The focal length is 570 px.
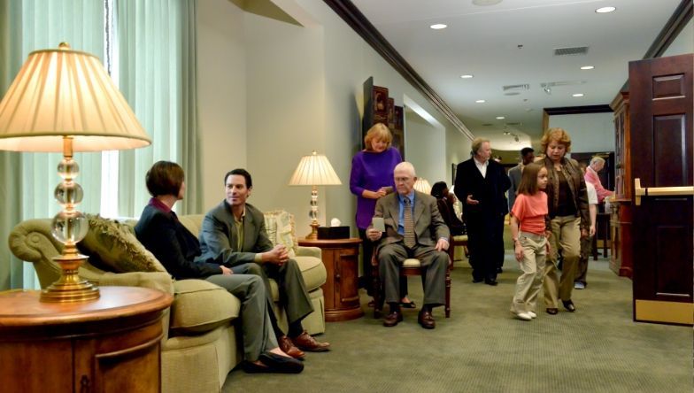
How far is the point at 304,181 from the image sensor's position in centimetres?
435

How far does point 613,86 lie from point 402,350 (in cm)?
802

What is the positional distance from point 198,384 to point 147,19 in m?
2.23

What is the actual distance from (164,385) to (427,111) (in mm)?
8291

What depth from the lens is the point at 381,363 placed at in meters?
3.01

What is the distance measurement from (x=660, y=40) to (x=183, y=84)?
5.51 meters

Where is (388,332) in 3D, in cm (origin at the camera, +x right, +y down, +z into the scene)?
(27, 88, 370)

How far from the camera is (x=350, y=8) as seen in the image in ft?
17.9

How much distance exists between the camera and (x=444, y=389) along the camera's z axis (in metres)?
2.57

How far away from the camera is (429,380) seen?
272cm

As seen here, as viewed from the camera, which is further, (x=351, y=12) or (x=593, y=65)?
(x=593, y=65)

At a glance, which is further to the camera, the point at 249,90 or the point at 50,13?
the point at 249,90

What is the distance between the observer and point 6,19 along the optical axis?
2311 millimetres

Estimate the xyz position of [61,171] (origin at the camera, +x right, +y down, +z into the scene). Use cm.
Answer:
(-87, -8, 174)

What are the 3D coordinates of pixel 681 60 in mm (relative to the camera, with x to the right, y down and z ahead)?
(2232, -908, 3818)

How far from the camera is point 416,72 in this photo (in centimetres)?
843

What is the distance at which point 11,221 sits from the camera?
91.9 inches

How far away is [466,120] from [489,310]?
32.9 ft

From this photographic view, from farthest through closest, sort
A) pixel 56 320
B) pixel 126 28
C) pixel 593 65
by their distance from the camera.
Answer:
pixel 593 65 > pixel 126 28 > pixel 56 320

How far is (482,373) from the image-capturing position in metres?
2.82

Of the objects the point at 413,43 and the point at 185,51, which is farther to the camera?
the point at 413,43

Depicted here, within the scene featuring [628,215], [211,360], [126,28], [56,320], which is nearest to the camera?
[56,320]

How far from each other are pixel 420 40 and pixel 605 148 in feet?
21.6
